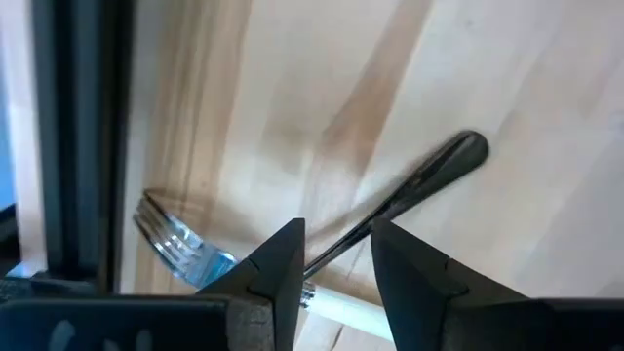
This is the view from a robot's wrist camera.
From the viewpoint of this photo, the black fork located at (409,190) is 12.7 centimeters away.
The depth of the spot at pixel (242,83) is 11.2 centimeters.
Of the spot at pixel (411,178) and the spot at pixel (267,326), the shallower in depth is the spot at pixel (267,326).
The distance from the camera to the spot at pixel (310,23) comes out to 10.6 centimeters.
